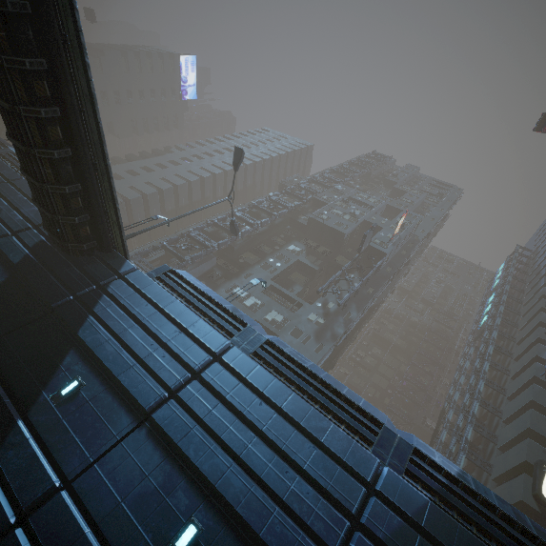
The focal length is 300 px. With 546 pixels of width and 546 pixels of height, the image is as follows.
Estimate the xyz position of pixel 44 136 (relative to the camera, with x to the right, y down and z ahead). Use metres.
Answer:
(-7.98, -4.75, 10.52)

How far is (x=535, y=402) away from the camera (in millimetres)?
25103

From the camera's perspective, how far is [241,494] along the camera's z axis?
301 inches

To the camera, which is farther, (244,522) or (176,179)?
(176,179)

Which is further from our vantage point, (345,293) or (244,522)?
(345,293)

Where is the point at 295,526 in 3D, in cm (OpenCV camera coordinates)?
(55, 615, 734)

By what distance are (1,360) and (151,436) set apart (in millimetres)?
5758

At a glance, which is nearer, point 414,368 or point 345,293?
point 345,293

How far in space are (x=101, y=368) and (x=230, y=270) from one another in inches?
1067

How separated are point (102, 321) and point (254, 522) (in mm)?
8261

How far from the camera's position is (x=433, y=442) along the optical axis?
34175 millimetres

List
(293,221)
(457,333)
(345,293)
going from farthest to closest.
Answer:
(457,333) > (293,221) > (345,293)

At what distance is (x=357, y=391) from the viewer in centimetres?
5516

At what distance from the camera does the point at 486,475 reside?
24.7 m

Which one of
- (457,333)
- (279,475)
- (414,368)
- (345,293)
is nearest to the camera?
(279,475)

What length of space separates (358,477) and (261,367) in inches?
167

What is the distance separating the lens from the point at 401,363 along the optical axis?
6066 cm

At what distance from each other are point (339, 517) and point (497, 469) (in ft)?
79.5

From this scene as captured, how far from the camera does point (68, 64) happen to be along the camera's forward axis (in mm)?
10333

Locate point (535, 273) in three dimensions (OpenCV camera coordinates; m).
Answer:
(37.59, 0.15, 44.43)

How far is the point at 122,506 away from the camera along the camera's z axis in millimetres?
7292

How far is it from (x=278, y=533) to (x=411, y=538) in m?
3.27

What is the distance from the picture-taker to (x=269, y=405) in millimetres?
9781
